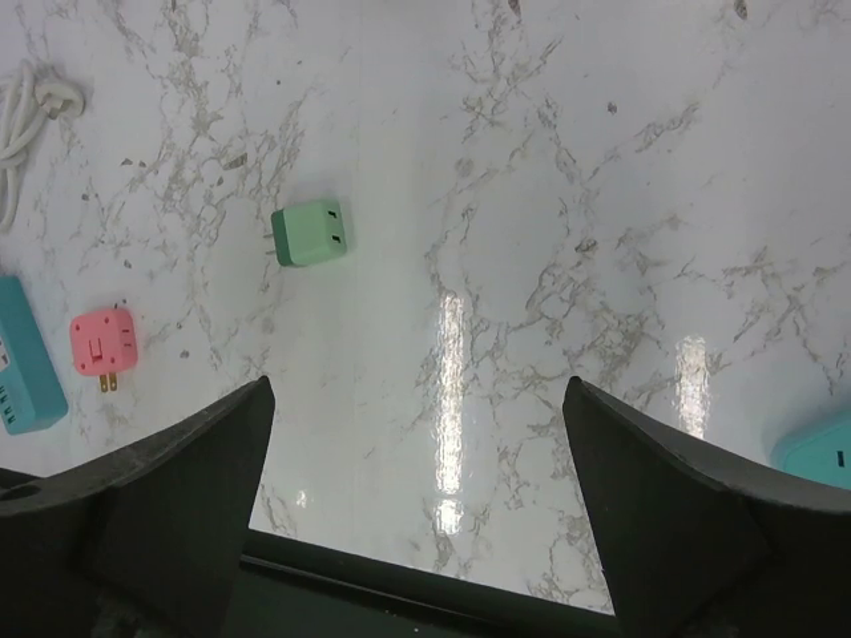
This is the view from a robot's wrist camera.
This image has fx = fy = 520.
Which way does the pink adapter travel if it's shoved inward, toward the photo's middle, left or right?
right

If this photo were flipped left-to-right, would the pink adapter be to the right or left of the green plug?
right

